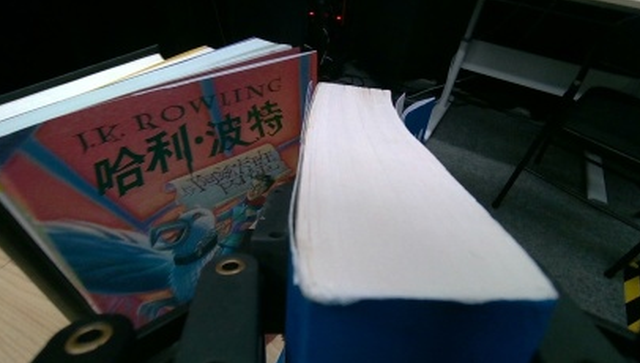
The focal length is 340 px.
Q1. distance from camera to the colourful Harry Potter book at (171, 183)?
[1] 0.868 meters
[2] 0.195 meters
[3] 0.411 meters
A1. 2

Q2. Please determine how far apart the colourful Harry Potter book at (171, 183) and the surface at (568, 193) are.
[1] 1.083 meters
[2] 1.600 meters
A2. 2

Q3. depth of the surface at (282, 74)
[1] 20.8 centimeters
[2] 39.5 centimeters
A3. 1

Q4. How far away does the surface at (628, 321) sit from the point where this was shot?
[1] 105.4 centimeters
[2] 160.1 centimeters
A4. 1

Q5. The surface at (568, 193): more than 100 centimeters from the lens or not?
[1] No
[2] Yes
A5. 2

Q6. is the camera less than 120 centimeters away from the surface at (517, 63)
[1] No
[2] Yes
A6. 1

